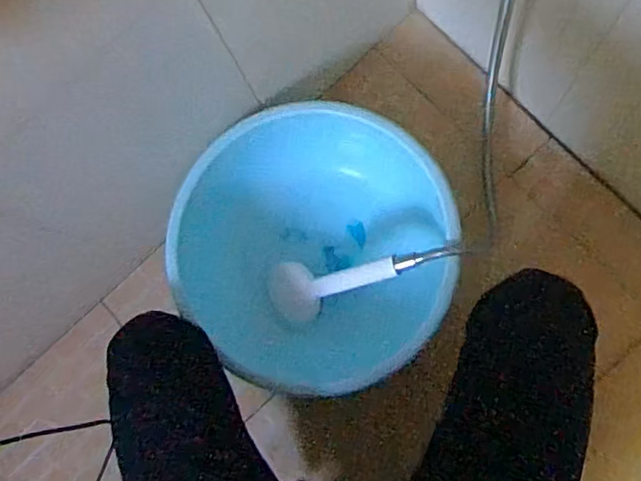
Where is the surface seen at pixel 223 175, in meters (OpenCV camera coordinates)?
(-0.133, -0.090, 0.824)

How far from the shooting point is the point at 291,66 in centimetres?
85.4

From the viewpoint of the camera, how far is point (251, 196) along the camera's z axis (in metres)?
0.860

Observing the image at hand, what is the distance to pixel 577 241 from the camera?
91.4 centimetres

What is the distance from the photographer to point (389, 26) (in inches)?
37.20

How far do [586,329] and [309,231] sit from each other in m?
0.428

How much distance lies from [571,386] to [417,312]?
0.676ft

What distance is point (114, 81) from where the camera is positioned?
64.9cm

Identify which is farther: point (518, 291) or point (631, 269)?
point (631, 269)

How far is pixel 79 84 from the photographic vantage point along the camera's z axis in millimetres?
610

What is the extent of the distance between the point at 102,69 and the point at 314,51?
1.135 ft

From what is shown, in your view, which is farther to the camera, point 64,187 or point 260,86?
point 260,86

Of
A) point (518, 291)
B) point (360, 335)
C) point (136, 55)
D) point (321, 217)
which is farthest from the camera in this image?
point (321, 217)

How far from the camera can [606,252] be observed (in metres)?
0.902

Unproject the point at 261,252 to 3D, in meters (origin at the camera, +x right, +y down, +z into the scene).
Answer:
(-0.089, 0.019, 0.899)

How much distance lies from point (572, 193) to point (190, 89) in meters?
0.596

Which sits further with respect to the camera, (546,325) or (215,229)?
(215,229)

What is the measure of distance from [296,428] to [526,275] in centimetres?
41.7

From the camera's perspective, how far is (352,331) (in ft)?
2.714

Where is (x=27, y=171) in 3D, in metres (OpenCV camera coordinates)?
(-0.316, -0.074, 0.645)

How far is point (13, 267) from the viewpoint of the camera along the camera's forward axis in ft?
2.476

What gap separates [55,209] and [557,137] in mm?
740

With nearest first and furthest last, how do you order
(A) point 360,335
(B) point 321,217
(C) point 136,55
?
1. (C) point 136,55
2. (A) point 360,335
3. (B) point 321,217
